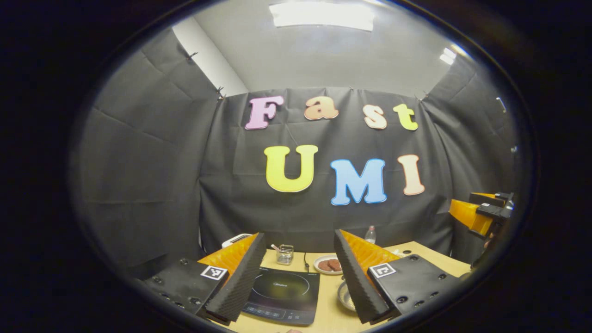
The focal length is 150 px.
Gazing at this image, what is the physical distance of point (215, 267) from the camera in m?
0.064

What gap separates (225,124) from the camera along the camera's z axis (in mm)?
1104

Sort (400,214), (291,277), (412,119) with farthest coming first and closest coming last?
(412,119)
(400,214)
(291,277)

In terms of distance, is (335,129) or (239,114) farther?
(239,114)

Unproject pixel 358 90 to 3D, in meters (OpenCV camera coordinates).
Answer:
(0.580, -0.818, 1.092)

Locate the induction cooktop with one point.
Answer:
[283, 295]

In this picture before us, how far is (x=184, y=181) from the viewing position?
2.620 feet

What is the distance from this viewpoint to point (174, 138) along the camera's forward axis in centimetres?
73.8

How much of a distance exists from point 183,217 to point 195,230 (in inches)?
5.69

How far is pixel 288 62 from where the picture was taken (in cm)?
186.9

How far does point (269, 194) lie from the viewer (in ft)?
2.997

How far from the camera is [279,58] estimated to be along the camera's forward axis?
1781 millimetres

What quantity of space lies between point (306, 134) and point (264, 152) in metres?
0.325

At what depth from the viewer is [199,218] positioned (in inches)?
35.20

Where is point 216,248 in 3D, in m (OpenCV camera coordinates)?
(-0.618, 0.701, 0.872)

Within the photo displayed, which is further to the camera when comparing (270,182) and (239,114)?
(239,114)

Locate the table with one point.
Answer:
(330, 314)

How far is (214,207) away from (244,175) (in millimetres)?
358

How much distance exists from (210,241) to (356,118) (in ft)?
5.157
